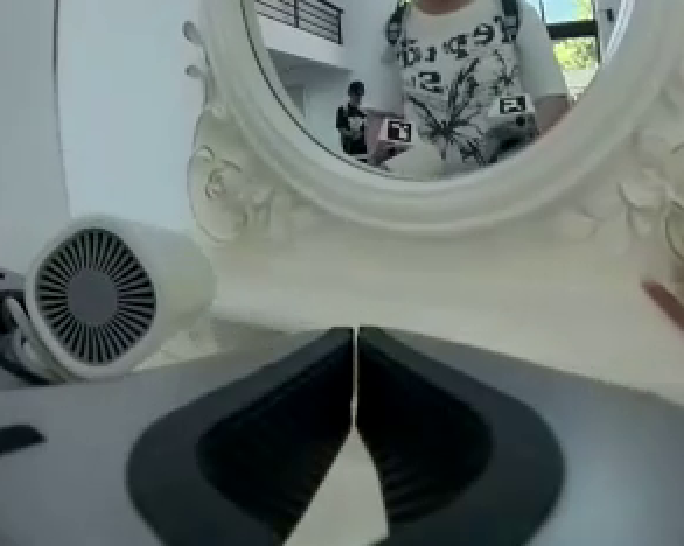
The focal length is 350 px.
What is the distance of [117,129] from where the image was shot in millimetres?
597

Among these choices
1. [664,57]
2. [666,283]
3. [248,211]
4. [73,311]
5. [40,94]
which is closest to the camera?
[73,311]

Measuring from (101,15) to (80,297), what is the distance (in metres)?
0.777

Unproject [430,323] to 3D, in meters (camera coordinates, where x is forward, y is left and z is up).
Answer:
(0.306, -0.074, -0.044)

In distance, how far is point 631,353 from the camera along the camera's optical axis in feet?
0.673

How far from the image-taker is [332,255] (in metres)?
0.404

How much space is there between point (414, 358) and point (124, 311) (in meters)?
0.121

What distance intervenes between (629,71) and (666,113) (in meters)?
0.047

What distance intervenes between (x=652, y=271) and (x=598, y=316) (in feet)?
0.243

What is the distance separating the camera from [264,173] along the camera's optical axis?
404 millimetres

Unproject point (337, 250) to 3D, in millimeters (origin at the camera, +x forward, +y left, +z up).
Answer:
(400, 5, 24)

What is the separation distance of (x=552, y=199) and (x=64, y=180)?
1125 mm

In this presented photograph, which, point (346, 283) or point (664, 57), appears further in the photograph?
point (346, 283)

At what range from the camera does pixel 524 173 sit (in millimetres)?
270

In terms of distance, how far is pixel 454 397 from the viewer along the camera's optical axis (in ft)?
0.249

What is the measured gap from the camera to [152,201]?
0.596m

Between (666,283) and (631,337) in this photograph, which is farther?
(666,283)

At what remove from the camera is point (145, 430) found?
0.062 meters

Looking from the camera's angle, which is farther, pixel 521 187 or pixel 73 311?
pixel 521 187

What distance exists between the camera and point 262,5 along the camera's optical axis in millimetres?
352

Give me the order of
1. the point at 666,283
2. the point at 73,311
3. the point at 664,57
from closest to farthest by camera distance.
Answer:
1. the point at 73,311
2. the point at 664,57
3. the point at 666,283

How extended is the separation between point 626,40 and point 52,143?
120.3 cm

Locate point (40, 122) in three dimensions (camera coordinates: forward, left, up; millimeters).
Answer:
(729, 830, 337)
